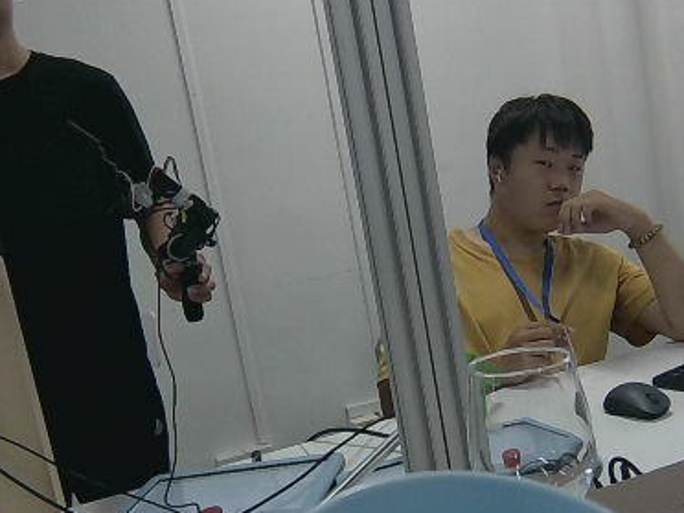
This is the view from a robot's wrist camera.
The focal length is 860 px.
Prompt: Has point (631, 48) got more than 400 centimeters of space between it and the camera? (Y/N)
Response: N

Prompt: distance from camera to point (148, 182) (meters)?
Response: Around 1.26 meters

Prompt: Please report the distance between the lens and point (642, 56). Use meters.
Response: Around 2.56 meters

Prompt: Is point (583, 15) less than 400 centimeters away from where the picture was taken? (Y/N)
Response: Y

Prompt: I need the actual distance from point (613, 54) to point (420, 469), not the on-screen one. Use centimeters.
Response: Around 215 centimeters

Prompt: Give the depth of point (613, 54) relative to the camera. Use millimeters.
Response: Around 2545 millimeters

